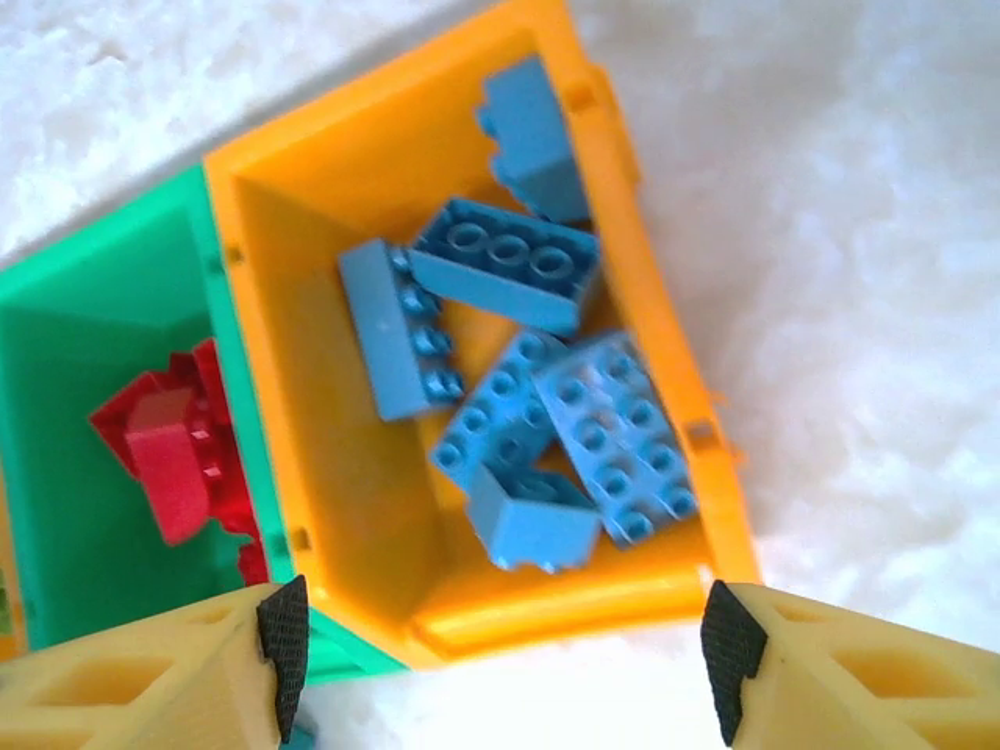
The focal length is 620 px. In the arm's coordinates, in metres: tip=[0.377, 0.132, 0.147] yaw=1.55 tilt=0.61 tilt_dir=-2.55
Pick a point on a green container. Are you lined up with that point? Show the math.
Green container: at (92, 328)
Going straight down, the gripper lands at: (626, 508)
Gap right in the picture ≈ -0.214 m
Gap up in the picture ≈ 0.064 m
Picture right, in the arm's axes = (cos(yaw), sin(yaw)) = (cos(1.55), sin(1.55)) = (0.021, 1.000)
Picture up, in the arm's axes = (-sin(yaw), cos(yaw)) = (-1.000, 0.021)
Move = gap right × picture right + gap up × picture up = -0.214 × (0.021, 1.000) + 0.064 × (-1.000, 0.021) = (-0.068, -0.213) m
Target = tip + move = (0.377, 0.132) + (-0.068, -0.213) = (0.309, -0.081) m
Length of the move = √((-0.068)² + (-0.213)²) = 0.224 m
Lined up (within 0.02 m)? 0.224 ≥ 0.02, so no
